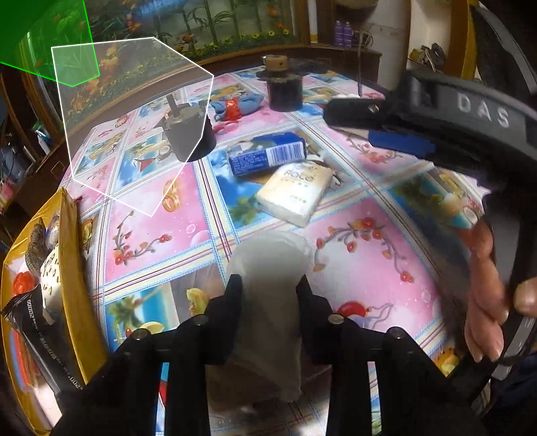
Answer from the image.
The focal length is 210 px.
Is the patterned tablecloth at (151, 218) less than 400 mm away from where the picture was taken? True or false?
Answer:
true
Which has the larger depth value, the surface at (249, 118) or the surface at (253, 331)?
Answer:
the surface at (249, 118)
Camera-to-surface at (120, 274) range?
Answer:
162 mm
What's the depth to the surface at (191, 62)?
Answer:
901 mm
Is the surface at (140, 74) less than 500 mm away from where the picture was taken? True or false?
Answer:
false
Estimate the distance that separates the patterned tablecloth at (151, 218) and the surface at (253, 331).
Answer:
165 mm
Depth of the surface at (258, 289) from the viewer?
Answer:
112 mm
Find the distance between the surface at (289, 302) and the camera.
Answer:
109 mm
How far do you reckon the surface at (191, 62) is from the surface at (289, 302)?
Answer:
1396 mm
